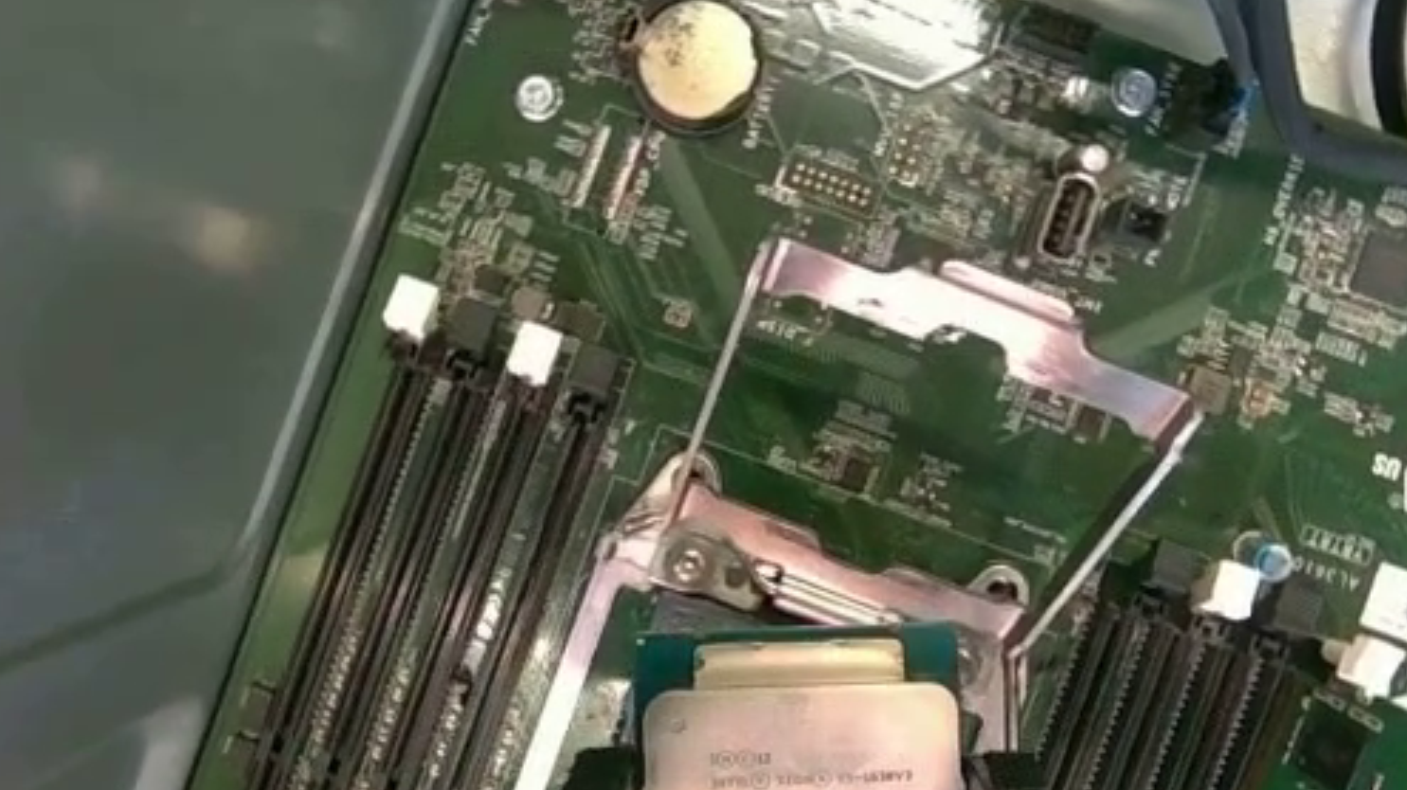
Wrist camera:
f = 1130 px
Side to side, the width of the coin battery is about 2.0 cm.
